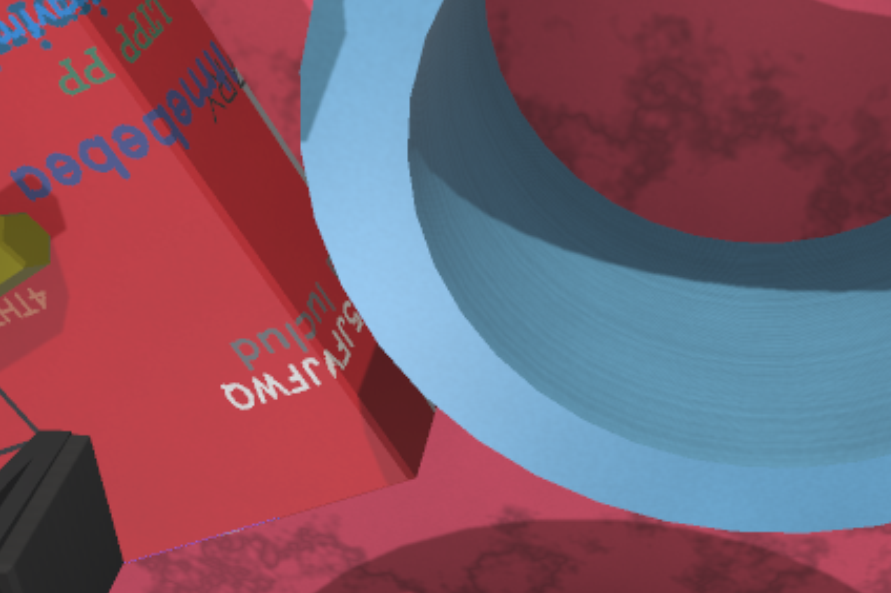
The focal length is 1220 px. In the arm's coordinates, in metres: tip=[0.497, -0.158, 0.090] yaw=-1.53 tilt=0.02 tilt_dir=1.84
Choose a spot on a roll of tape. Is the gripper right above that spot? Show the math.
Roll of tape: pixel (850, 324)
Spot straight below the gripper: (725, 114)
Error right in the image ≈ 0.018 m
Error up in the image ≈ -0.019 m
Image right, in the arm's axes = (cos(yaw), sin(yaw)) = (cos(-1.53), sin(-1.53)) = (0.041, -0.999)
Image up, in the arm's axes = (-sin(yaw), cos(yaw)) = (0.999, 0.041)
Move = error right * image right + error up * image up = 0.018 * (0.041, -0.999) + (-0.019) * (0.999, 0.041) = (-0.018, -0.019) m
New position = tip + move = (0.497, -0.158) + (-0.018, -0.019) = (0.479, -0.177) m
Distance to move = sqrt((-0.018)^2 + (-0.019)^2) = 0.026 m
Lined up (within 0.02 m)? 0.026 >= 0.02, so no
